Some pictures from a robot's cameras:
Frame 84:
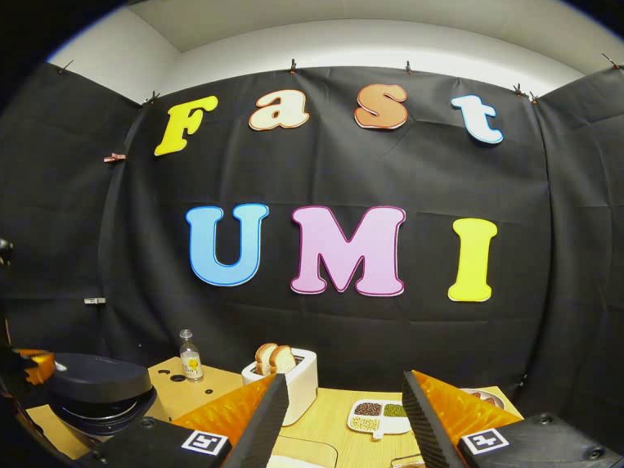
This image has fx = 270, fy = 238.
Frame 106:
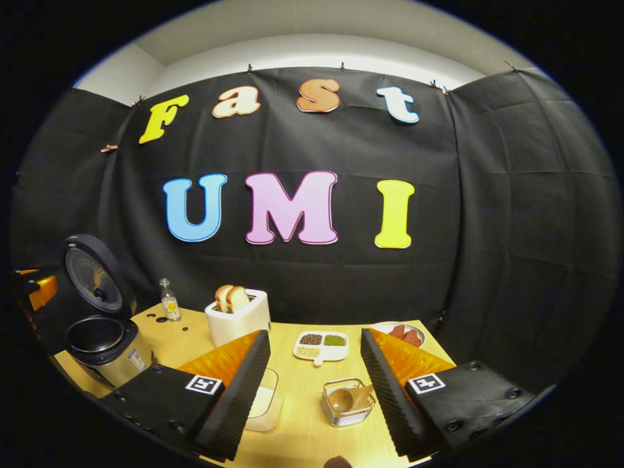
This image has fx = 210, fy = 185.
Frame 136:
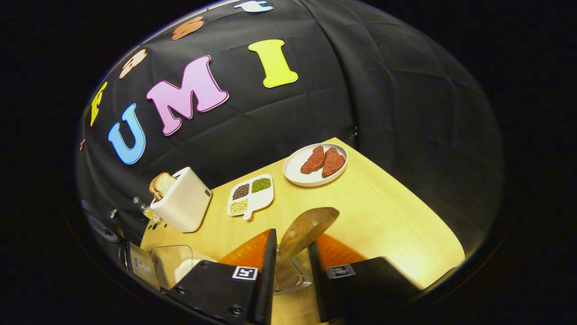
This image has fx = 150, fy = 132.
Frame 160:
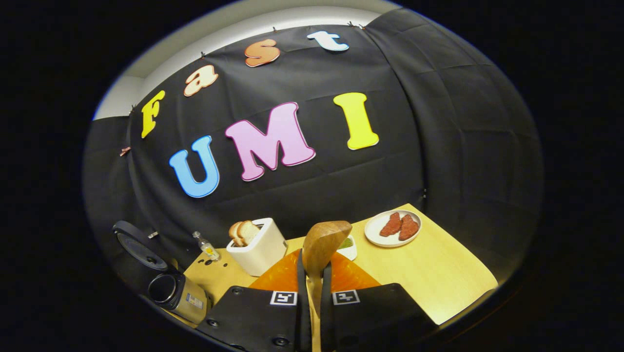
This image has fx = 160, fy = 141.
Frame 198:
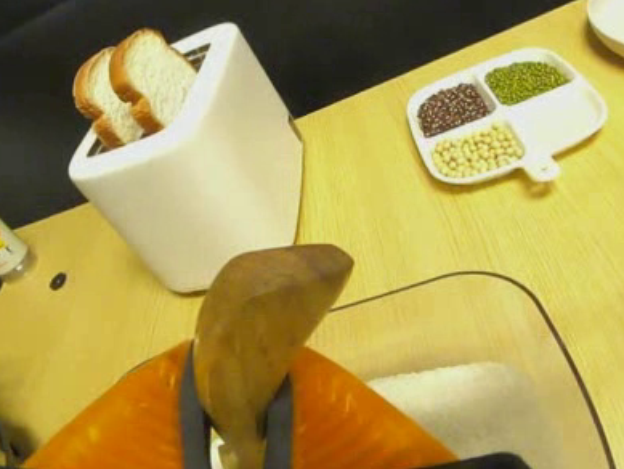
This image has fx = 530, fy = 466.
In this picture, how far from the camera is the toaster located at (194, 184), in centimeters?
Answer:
The toaster located at (194, 184) sits about 34.0cm away.
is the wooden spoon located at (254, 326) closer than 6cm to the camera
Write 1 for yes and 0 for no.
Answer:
0
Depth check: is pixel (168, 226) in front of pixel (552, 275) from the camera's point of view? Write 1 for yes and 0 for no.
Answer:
0
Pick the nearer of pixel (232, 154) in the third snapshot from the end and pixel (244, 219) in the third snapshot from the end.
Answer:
Pixel (244, 219) in the third snapshot from the end.
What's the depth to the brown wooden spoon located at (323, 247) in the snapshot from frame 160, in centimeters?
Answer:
9.8cm.
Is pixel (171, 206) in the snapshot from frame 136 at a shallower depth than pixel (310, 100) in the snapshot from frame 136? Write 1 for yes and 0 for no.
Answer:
1
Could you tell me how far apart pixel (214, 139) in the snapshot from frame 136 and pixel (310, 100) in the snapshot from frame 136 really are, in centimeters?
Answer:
Roughly 46.2cm.
